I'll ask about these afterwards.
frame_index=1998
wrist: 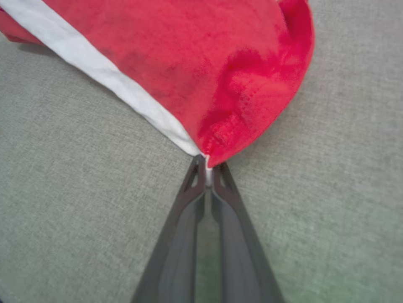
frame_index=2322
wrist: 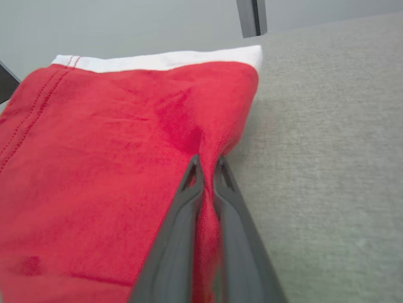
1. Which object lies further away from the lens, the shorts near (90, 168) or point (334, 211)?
the shorts near (90, 168)
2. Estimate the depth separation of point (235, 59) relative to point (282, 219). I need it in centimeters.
2.5 cm
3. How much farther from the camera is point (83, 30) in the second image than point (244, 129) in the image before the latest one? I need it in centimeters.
54.3 cm
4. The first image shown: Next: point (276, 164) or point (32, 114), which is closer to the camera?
point (276, 164)
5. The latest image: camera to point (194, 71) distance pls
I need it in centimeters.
13.0 cm
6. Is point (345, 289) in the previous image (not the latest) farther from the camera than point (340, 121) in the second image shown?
no
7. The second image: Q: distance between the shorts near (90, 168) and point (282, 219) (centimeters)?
11.8 cm
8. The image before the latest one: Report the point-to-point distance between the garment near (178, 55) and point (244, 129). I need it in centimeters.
4.9 cm
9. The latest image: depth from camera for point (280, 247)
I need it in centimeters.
9.4 cm
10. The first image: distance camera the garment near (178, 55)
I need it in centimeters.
10.0 cm
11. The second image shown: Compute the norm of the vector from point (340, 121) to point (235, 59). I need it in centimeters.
7.8 cm
